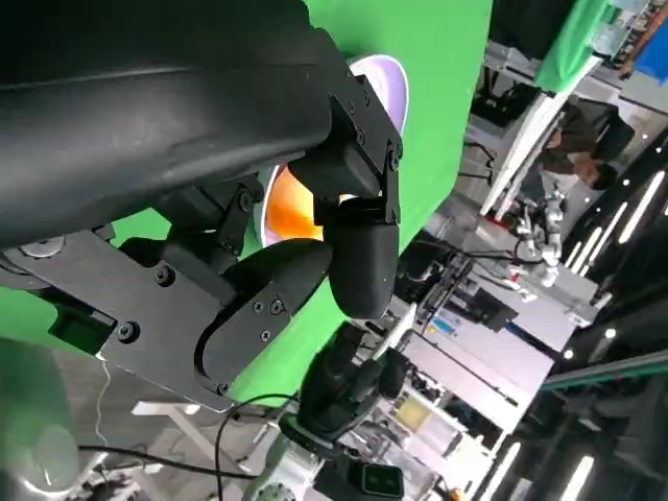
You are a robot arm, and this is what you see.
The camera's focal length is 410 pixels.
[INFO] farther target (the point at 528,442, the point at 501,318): The point at 528,442
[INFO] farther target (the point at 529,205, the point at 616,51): The point at 529,205
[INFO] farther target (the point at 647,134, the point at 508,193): The point at 647,134
